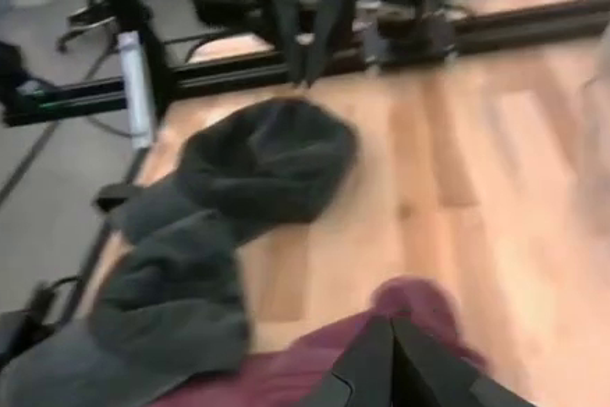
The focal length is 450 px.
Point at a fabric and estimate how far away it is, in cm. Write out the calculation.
Pixel: (265, 162)
Edge pixels: (109, 215), (355, 140)
Apparent size = √((355 - 109)² + (215 - 140)²) = 257 px
Physical size ≈ 27.4 cm
Distance = focal length × physical size / apparent size = 450 × 27.4 / 257 = 48.0 cm
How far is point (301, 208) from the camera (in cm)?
45.7
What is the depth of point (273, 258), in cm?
44.5
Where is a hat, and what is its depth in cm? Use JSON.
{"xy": [163, 333], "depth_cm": 31.1}
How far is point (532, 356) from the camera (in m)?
0.339
